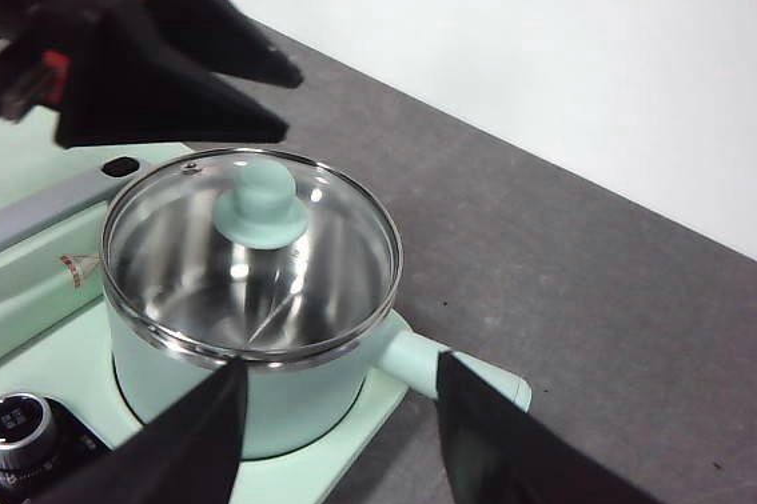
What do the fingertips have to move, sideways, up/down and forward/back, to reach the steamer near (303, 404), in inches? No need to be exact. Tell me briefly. Travel 1 inch to the left, 5 inches down and 6 inches forward.
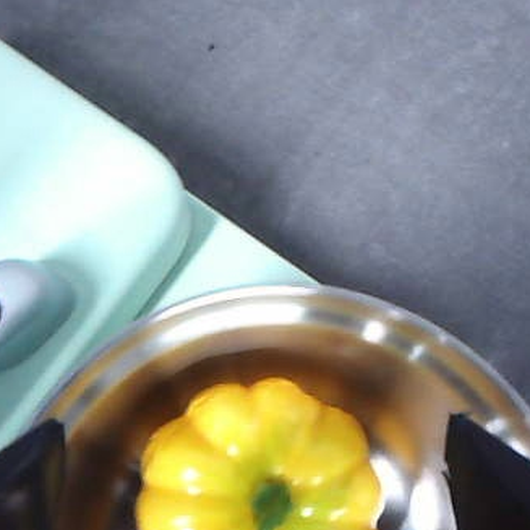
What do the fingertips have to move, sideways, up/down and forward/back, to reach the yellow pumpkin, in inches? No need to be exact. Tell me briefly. Travel 0 inches to the right, 3 inches down and 3 inches forward.
